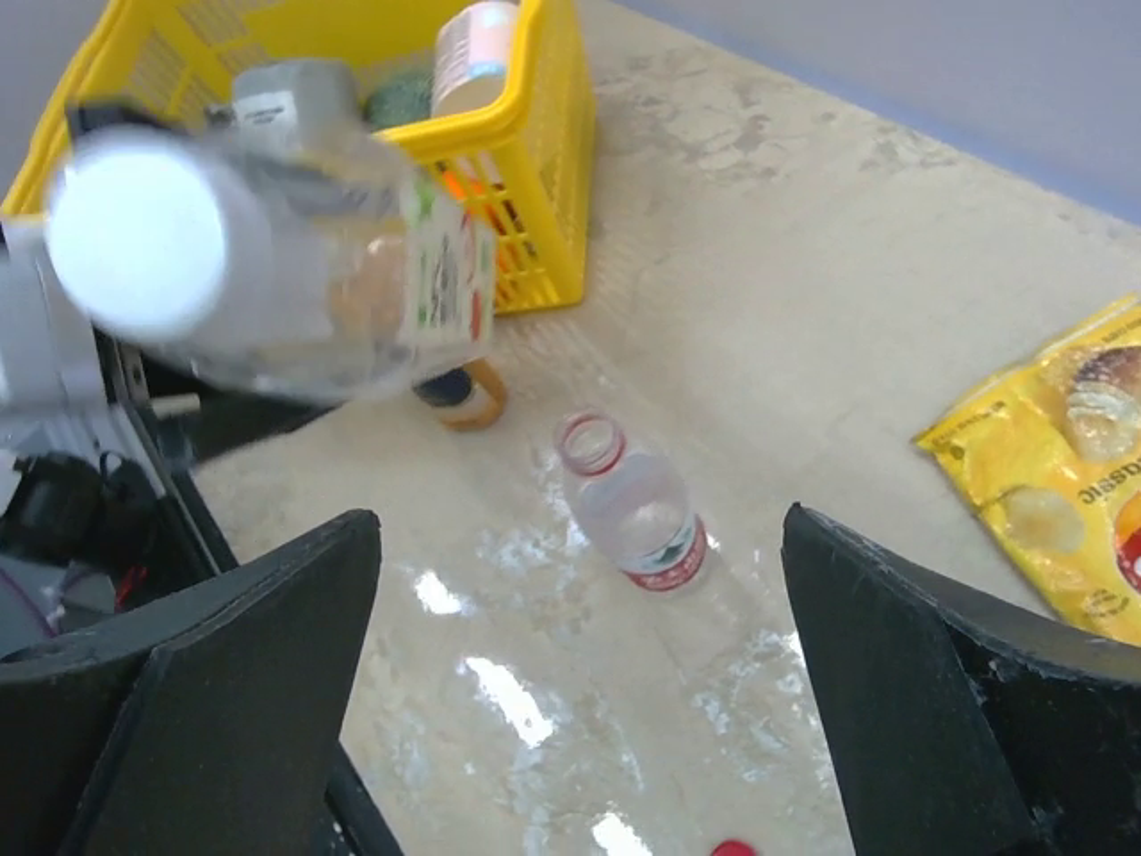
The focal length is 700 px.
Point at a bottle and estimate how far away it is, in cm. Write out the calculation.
Pixel: (628, 498)
Opposite edges: (583, 532), (670, 467)
Apparent size = √((670 − 583)² + (532 − 467)²) = 109 px
Actual size ≈ 5.7 cm
Distance = focal length × actual size / apparent size = 700 × 5.7 / 109 = 36.6 cm
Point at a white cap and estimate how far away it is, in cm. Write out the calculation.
Pixel: (155, 230)
Opposite edges: (70, 295), (228, 167)
Apparent size = √((228 − 70)² + (295 − 167)²) = 203 px
Actual size ≈ 4.1 cm
Distance = focal length × actual size / apparent size = 700 × 4.1 / 203 = 14.1 cm
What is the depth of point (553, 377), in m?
0.616
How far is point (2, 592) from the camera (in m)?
0.699
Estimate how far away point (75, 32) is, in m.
0.642
